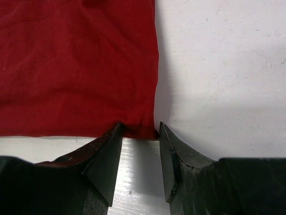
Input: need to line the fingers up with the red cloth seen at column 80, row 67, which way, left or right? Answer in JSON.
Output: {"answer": "left"}
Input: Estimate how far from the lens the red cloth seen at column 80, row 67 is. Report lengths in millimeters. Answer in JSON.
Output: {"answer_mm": 165}
